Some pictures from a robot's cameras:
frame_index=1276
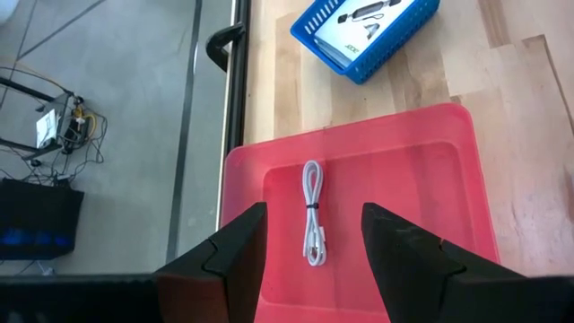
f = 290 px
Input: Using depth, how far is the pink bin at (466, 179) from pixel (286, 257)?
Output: Roughly 210 millimetres in a straight line.
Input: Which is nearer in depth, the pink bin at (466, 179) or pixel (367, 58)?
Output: That's the pink bin at (466, 179).
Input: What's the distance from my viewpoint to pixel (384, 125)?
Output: Approximately 283 millimetres.
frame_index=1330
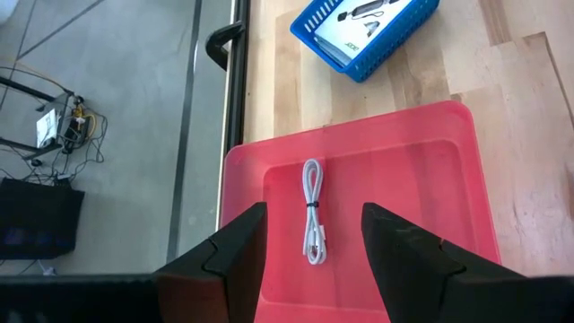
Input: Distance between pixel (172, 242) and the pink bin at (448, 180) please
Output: I get 1661 millimetres.
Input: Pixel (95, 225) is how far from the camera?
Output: Pixel (95, 225) sits about 2069 millimetres away.
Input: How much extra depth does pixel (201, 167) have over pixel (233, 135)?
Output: Roughly 1280 millimetres.
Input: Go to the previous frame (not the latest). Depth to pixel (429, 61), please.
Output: Close to 325 millimetres.
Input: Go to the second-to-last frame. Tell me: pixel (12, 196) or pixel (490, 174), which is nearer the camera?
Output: That would be pixel (490, 174).
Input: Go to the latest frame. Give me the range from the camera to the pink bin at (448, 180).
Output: 283 millimetres or so.
